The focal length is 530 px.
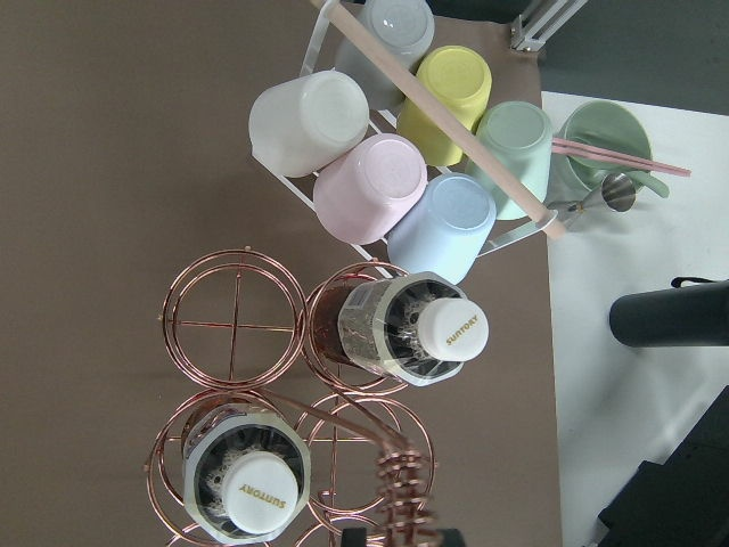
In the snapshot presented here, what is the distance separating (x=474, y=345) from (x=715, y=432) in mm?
560

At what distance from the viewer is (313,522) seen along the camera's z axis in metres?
0.49

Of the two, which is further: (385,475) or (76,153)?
(76,153)

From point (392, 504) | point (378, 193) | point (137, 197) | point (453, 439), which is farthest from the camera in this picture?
point (453, 439)

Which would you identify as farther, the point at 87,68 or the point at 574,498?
the point at 574,498

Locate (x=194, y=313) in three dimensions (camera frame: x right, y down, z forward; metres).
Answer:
(-0.158, 0.034, 0.489)

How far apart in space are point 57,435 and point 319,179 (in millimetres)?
310

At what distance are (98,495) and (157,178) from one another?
0.28 m

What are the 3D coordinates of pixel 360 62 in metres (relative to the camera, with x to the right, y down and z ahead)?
(-0.004, -0.173, 0.428)

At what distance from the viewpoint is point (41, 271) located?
46.2 centimetres

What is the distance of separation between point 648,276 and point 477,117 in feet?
1.51

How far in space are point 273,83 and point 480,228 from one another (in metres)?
0.28

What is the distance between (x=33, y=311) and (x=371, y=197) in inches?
12.37

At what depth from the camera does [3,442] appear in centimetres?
43.7

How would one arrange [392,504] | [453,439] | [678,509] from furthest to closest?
1. [678,509]
2. [453,439]
3. [392,504]

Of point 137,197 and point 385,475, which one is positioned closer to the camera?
point 385,475

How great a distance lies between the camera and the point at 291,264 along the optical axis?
518 millimetres

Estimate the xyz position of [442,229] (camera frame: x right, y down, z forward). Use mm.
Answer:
(56, -34, 385)

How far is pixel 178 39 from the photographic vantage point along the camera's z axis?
0.52 m

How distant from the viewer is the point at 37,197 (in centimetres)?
47.0

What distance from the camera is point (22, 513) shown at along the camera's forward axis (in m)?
0.43

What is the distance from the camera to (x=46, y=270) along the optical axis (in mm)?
463

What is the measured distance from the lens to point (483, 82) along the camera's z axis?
0.40 metres
